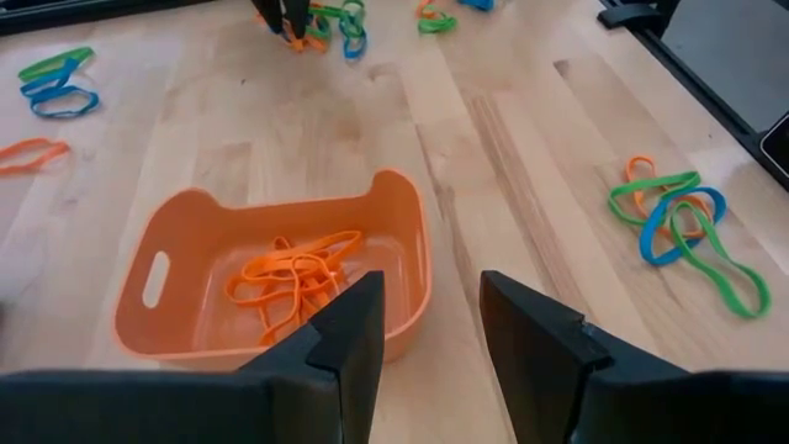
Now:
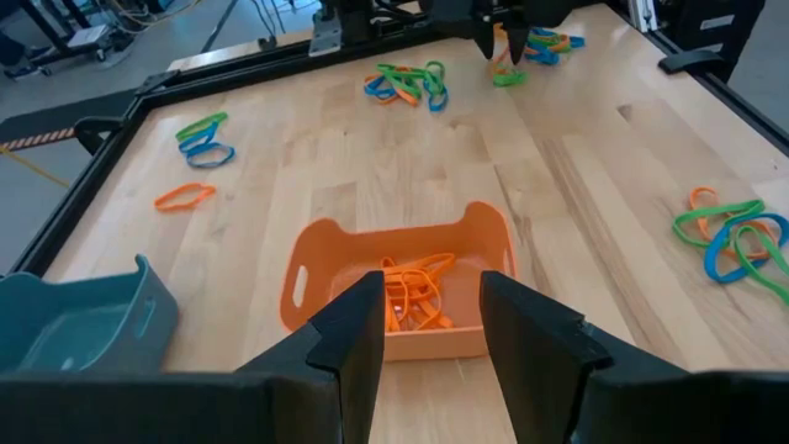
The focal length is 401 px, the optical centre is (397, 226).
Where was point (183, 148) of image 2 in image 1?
[26, 92]
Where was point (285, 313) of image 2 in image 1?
[123, 319]
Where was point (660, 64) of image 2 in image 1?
[599, 17]
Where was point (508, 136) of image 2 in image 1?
[433, 90]
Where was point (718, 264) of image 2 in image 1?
[653, 244]
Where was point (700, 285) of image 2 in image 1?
[634, 268]
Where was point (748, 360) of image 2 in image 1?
[680, 354]
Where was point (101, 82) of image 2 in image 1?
out of view
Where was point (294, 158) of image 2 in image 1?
[176, 110]
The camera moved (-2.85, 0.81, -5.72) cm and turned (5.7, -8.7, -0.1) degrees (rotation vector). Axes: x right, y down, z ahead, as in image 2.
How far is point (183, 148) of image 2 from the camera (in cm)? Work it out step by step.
Same point in image 1: (26, 92)
Lens distortion: small
Without the rotation = (26, 92) rotated by (-5.7, 8.7, 0.1) degrees = (133, 147)
Disparity in x = 133 - 183 = -50 px
Pixels from centre = 133 - 397 = -264 px
Depth = (focal length · move right - pixels from centre · move ahead) / disparity = (401 · (-2.85) - (-264) · (-5.72)) / (-50) = (-1142.85 - 1510.08) / (-50) = -2652.93 / (-50) = 53.1 cm
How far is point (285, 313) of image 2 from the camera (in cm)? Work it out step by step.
Same point in image 1: (123, 319)
Lens distortion: small
Without the rotation = (123, 319) rotated by (-5.7, 8.7, 0.1) degrees = (198, 352)
Disparity in x = 198 - 285 = -87 px
Pixels from centre = 198 - 397 = -199 px
Depth = (focal length · move right - pixels from centre · move ahead) / disparity = (401 · (-2.85) - (-199) · (-5.72)) / (-87) = (-1142.85 - 1138.28) / (-87) = -2281.13 / (-87) = 26.2 cm
